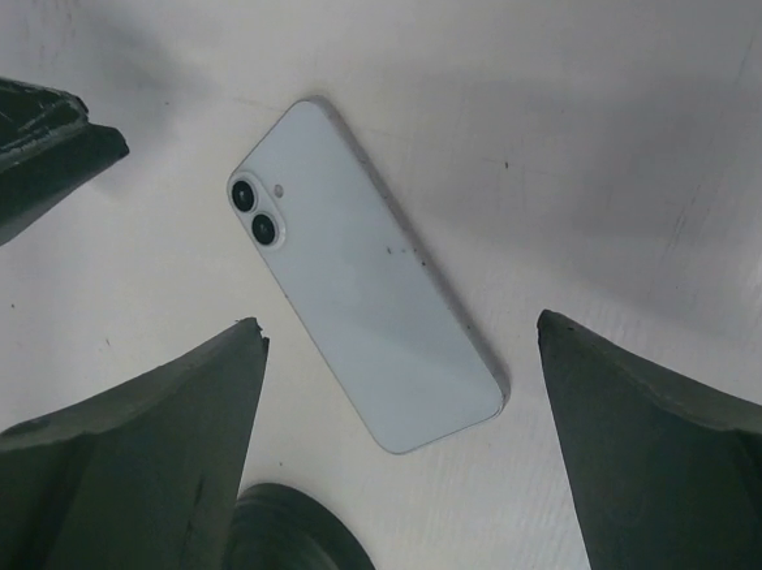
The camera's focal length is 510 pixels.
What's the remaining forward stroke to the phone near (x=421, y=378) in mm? About 18mm along the axis.
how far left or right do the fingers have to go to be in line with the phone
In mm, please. I'd say 8mm right.
